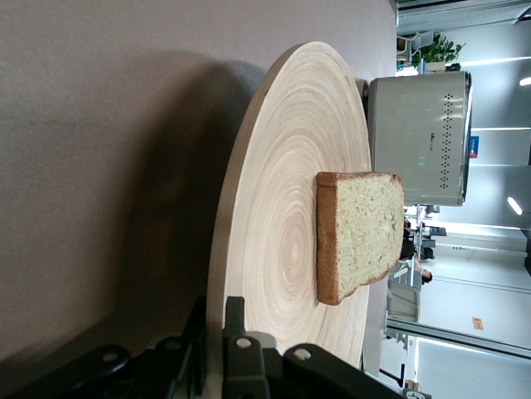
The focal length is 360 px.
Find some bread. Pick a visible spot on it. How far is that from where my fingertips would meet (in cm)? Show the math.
Where the fingertips would meet: pixel (219, 317), depth ≈ 16.4 cm
Bread: pixel (359, 206), depth ≈ 30.2 cm
Ahead = object depth − fingertip depth = 30.2 − 16.4 = 13.8 cm
Right of the fingertips ≈ 11.1 cm
Down from the fingertips ≈ -4.3 cm
Straight-line distance = √(ahead² + right² + down²) = √(13.8² + 11.1² + (-4.3)²) = 18.2 cm
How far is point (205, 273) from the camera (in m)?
0.213
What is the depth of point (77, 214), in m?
0.134
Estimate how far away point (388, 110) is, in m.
0.663
